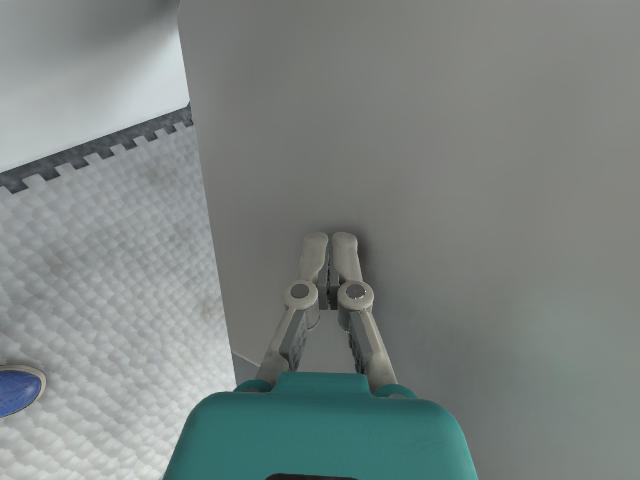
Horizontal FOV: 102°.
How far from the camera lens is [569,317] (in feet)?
0.242

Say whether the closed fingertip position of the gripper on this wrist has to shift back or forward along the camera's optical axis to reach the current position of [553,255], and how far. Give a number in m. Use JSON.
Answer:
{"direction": "back", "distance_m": 0.045}

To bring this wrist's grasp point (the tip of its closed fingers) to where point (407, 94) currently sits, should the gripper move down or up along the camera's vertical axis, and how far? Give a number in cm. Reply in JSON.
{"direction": "up", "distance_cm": 6.5}

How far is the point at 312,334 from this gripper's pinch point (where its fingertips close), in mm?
69

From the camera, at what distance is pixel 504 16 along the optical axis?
76 millimetres

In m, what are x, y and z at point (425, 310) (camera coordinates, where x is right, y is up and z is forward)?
(0.043, -0.029, 0.106)

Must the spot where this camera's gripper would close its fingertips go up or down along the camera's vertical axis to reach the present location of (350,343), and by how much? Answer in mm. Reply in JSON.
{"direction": "down", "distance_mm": 27}

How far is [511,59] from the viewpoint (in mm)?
76

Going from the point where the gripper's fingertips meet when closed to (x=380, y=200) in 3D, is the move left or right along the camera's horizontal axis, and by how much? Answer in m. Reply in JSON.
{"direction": "right", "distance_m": 0.022}

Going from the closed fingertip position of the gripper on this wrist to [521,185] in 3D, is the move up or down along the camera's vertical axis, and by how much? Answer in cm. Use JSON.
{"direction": "up", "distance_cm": 2.5}

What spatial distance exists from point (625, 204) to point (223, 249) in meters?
0.260

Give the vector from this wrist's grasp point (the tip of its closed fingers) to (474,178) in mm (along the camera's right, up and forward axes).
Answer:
(47, 29, -32)

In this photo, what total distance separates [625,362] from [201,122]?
1.031ft

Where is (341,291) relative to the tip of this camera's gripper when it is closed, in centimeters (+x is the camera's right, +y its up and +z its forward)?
(0.3, -1.0, -2.7)

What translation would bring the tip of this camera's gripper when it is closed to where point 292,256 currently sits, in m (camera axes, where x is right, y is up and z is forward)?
(-0.023, -0.002, 0.052)

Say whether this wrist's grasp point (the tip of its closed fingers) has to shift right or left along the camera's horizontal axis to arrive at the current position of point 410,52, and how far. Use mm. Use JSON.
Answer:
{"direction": "right", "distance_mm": 29}

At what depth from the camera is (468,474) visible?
0.145ft

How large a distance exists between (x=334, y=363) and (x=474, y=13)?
0.165 metres

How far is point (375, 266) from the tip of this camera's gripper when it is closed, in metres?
0.022

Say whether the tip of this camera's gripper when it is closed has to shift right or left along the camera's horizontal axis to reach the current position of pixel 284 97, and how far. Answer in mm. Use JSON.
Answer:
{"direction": "left", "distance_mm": 26}
